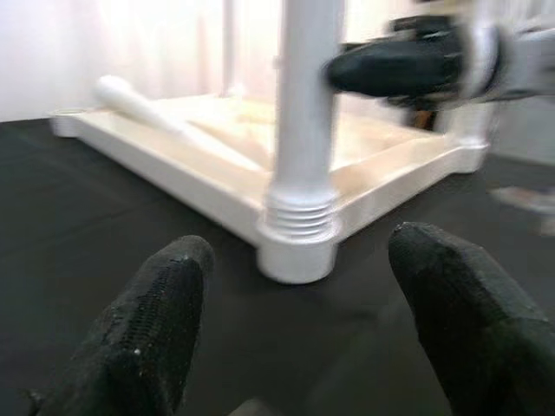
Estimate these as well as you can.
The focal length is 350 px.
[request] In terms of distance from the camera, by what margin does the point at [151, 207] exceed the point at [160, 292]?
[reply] approximately 243 mm
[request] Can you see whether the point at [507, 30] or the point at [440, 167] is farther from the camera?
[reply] the point at [440, 167]
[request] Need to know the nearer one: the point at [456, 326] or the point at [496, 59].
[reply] the point at [456, 326]
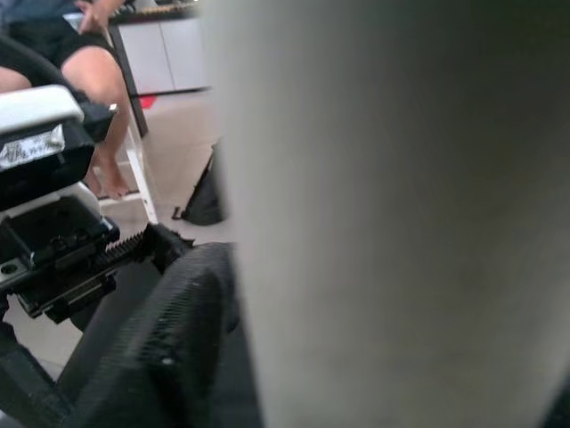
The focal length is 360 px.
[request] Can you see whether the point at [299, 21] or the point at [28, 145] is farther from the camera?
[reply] the point at [28, 145]
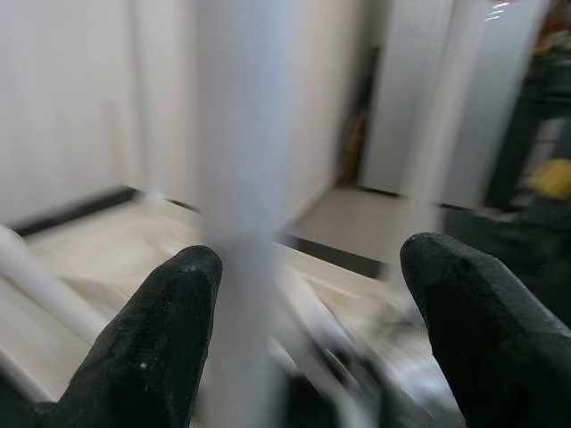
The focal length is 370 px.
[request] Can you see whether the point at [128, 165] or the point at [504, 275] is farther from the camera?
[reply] the point at [128, 165]
